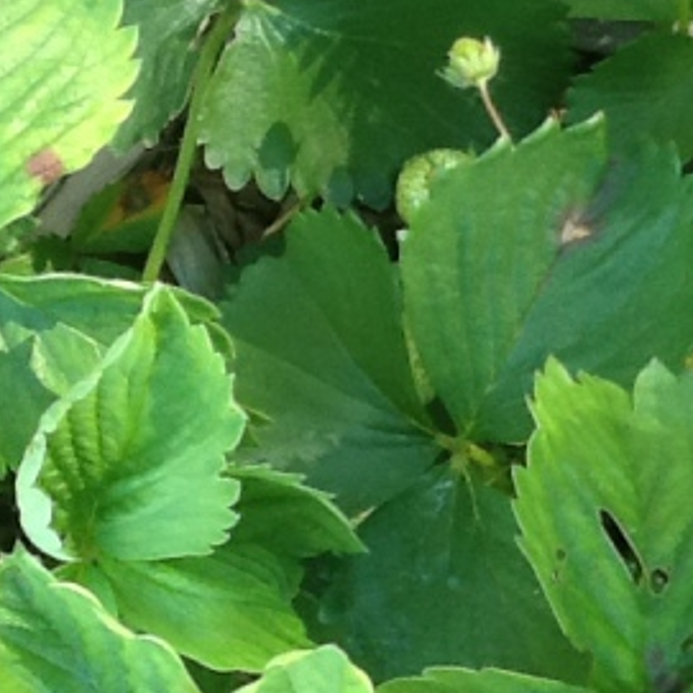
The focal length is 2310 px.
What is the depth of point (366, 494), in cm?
52.4
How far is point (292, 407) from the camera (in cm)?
52.9
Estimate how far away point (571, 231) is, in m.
0.51
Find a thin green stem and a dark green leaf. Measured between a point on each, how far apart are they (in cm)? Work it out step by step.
Thin green stem: at (190, 139), depth: about 54.8 cm
Dark green leaf: at (377, 77), depth: about 56.3 cm
Gap across the image: about 4.8 cm
Depth gap = 56.3 - 54.8 = 1.5 cm
Distance = sqrt(gap across the image^2 + depth gap^2) = sqrt(4.8^2 + 1.5^2) = 5.0 cm
